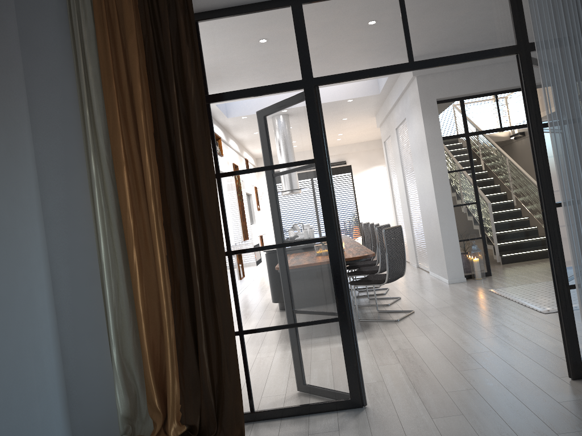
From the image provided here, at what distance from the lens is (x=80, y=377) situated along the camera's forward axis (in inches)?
122

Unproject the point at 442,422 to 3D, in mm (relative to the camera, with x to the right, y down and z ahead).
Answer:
(855, 1228, 2844)

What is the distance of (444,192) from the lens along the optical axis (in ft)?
24.1

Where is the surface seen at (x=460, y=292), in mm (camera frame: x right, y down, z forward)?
(2201, 1141, 6538)

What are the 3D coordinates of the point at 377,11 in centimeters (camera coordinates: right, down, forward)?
(56, -126, 328)

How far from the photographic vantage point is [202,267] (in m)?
2.97

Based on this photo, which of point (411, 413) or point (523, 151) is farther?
point (523, 151)

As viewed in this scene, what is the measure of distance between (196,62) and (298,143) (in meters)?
0.81

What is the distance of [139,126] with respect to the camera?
3003mm

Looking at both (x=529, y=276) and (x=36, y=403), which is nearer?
(x=36, y=403)

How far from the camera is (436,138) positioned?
7374 millimetres

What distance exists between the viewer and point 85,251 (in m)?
3.12

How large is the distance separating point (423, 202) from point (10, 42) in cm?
649

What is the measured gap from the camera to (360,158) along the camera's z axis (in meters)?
15.8

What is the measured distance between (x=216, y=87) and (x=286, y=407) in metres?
2.14

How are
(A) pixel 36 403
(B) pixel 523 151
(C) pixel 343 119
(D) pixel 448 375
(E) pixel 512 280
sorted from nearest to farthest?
1. (A) pixel 36 403
2. (D) pixel 448 375
3. (E) pixel 512 280
4. (C) pixel 343 119
5. (B) pixel 523 151

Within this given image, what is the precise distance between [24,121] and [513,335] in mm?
4080

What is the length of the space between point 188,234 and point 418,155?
19.1ft

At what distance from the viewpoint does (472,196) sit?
24.7ft

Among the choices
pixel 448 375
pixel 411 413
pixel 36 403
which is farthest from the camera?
pixel 448 375

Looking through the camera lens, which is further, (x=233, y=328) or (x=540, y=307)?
(x=540, y=307)

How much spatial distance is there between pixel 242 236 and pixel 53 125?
1373mm

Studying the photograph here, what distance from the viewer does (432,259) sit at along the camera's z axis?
8.16 m
